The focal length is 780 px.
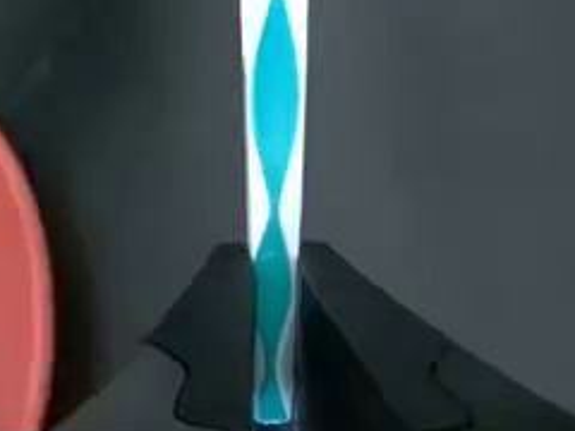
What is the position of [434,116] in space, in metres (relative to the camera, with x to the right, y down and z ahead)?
(0.052, -0.036, 0.287)

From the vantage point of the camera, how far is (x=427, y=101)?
289mm

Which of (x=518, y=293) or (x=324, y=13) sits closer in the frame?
(x=518, y=293)

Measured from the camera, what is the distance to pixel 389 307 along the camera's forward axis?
87 millimetres

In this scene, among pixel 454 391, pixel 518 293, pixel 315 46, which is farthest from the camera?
pixel 315 46

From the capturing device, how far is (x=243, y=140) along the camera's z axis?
11.35 inches

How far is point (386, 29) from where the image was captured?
0.298m

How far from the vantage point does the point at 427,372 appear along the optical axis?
0.071 m

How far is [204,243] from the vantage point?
0.912 ft

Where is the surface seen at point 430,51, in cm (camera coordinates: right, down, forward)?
(5.2, -6.2, 29.4)

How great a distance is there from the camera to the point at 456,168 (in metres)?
0.281

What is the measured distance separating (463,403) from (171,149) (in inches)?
9.18

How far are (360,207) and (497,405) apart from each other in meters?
0.214

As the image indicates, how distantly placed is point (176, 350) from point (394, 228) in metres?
0.209

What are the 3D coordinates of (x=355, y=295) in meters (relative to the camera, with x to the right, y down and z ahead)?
(0.007, 0.009, 0.088)

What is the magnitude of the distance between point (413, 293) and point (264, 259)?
177mm

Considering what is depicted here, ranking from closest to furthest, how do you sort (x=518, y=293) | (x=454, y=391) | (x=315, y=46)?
1. (x=454, y=391)
2. (x=518, y=293)
3. (x=315, y=46)

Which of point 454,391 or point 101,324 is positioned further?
point 101,324

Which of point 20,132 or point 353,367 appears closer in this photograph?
point 353,367

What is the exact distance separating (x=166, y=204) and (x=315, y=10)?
3.77 inches

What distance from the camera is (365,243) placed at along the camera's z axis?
0.904ft

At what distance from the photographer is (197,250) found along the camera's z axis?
0.277 m
